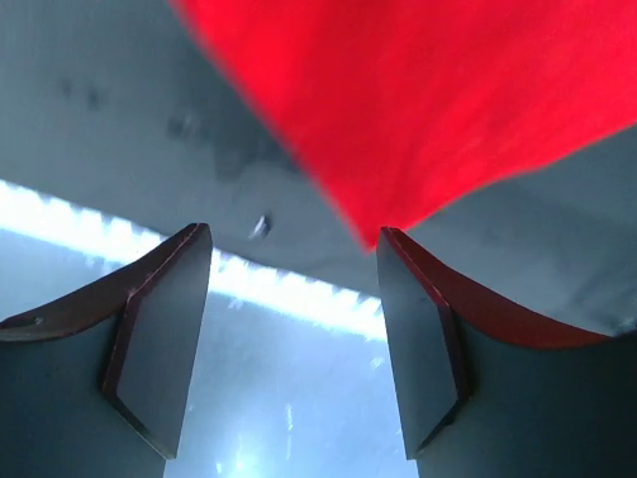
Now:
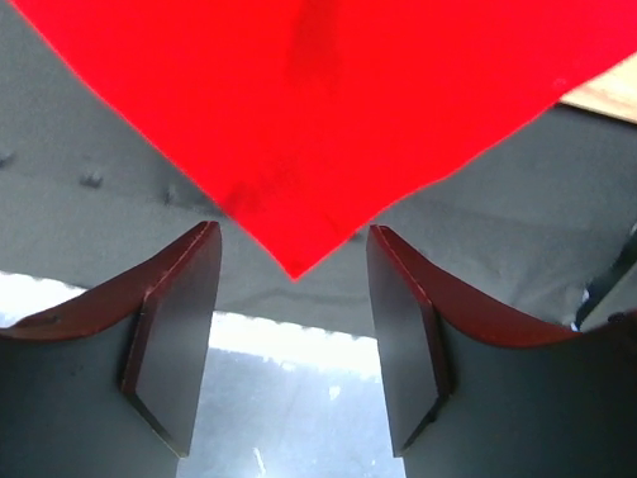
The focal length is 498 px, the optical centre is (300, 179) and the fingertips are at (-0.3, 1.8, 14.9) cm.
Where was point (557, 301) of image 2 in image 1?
[623, 301]
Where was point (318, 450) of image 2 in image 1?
[355, 417]
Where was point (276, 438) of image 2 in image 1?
[312, 402]
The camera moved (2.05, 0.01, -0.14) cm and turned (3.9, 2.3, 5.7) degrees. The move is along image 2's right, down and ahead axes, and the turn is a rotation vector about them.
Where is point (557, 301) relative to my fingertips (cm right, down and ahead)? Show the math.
Same point in image 1: (623, 301)
Lens distortion: small
Corrected for the turn = (623, 301) rotated by (-3.9, -2.3, -5.7) degrees = (612, 302)
Shift in x = 612 - 557 = 55 px
Pixels from centre = 612 - 300 = 312 px
Depth = (focal length * move right - pixels from centre * move ahead) / shift = (498 * 2.05 - 312 * (-0.14)) / 55 = (1020.9 - (-43.68)) / 55 = 1064.58 / 55 = 19.4 cm
Right of the camera: about 10.2 cm
Down from the camera: about 4.8 cm
Offset = (right, down, depth) - fingertips = (10.2, 4.8, 19.4) - (-0.3, 1.8, 14.9) = (10.5, 3.0, 4.5) cm
Would closing now pinch that exact spot? no
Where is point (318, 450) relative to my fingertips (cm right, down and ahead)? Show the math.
Same point in image 1: (355, 417)
Lens distortion: small
Corrected for the turn = (355, 417) rotated by (-3.9, -2.3, -5.7) degrees = (362, 453)
Shift in x = 362 - 318 = 44 px
Pixels from centre = 362 - 300 = 62 px
Depth = (focal length * move right - pixels from centre * move ahead) / shift = (498 * 2.05 - 62 * (-0.14)) / 44 = (1020.9 - (-8.68)) / 44 = 1029.58 / 44 = 23.4 cm
Right of the camera: about 0.8 cm
Down from the camera: about 12.9 cm
Offset = (right, down, depth) - fingertips = (0.8, 12.9, 23.4) - (-0.3, 1.8, 14.9) = (1.1, 11.1, 8.5) cm
Would closing now pinch that exact spot? no
